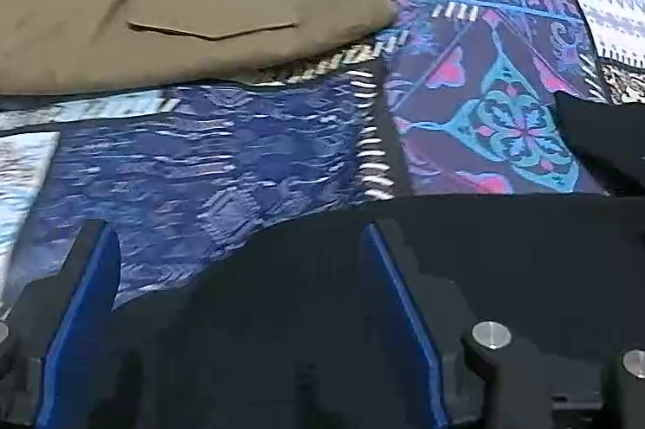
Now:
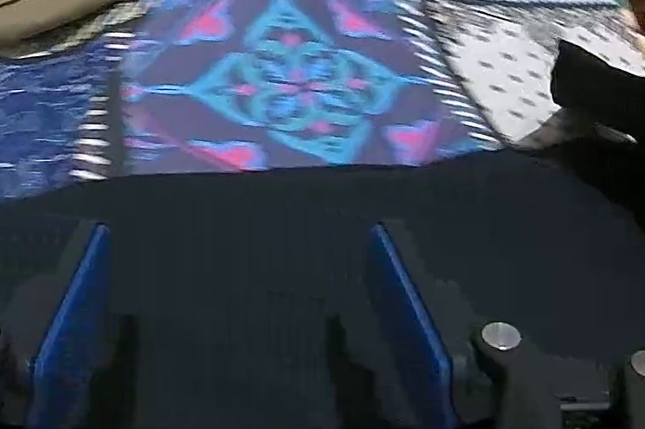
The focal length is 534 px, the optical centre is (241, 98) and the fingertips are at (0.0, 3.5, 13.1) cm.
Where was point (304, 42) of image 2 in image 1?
[520, 95]
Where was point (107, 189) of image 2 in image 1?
[408, 206]
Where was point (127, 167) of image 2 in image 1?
[414, 189]
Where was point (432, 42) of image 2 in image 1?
[607, 103]
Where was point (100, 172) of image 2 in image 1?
[389, 192]
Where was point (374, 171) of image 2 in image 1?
[583, 200]
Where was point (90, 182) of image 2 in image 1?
[384, 200]
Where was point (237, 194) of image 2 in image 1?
[515, 213]
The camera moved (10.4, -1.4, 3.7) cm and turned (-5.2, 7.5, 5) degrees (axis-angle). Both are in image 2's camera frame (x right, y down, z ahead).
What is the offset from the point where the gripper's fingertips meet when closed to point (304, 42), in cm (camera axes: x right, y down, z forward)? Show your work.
In image 1: (520, 95)
Lens distortion: too large to triangulate
Estimated depth ≈ 30.1 cm
Right of the camera = (x − centre x) × depth / focal length = (304 − 241) × 30.1 / 534 = 3.6 cm
Down from the camera = (y − centre y) × depth / focal length = (42 − 98) × 30.1 / 534 = -3.2 cm
Offset = (right, down, depth) − fingertips = (3.6, -3.2, 30.1) − (0.0, 3.5, 13.1) = (3.6, -6.7, 17.0) cm
Would the fingertips close on that exact spot? no
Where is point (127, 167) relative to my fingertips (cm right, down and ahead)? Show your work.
In image 1: (414, 189)
Lens distortion: small
Without the rotation = (414, 189) rotated by (5.2, -7.5, -5) degrees = (343, 126)
Parallax in x = 343 − 127 = 216 px
Pixels from centre = 343 − 241 = 102 px
Depth = (focal length × move right − pixels from centre × move ahead) / parallax = (534 × 10.4 − 102 × 3.7) / 216 = (5553.6 − 377.4) / 216 = 5176.2 / 216 = 24.0 cm
Right of the camera = (x − centre x) × depth / focal length = (127 − 241) × 24.0 / 534 = -5.1 cm
Down from the camera = (y − centre y) × depth / focal length = (167 − 98) × 24.0 / 534 = 3.1 cm
Offset = (right, down, depth) − fingertips = (-5.1, 3.1, 24.0) − (0.0, 3.5, 13.1) = (-5.1, -0.4, 10.9) cm
Would the fingertips close on that exact spot? no
